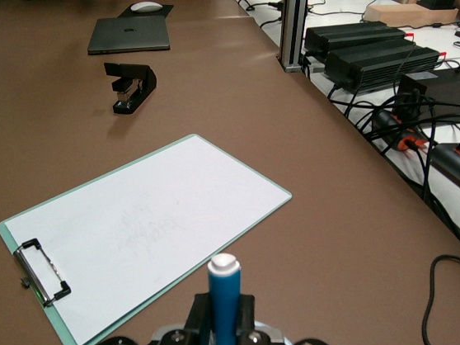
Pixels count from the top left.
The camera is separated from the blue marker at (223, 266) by 14.7 centimeters.
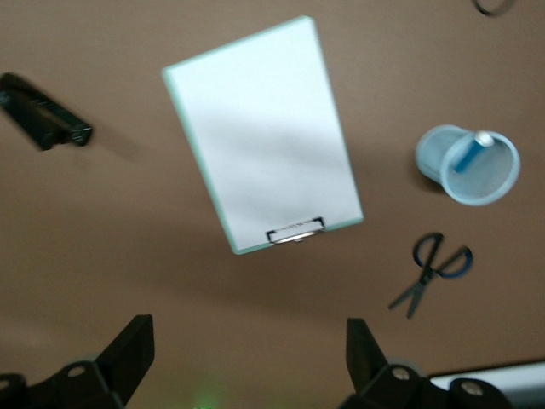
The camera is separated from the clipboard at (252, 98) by 47.9 centimeters.
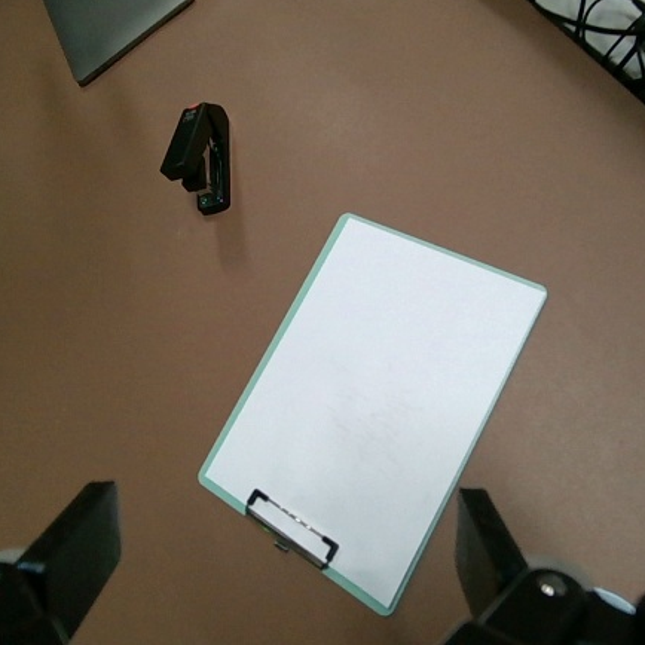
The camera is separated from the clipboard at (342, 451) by 51.9 centimeters.
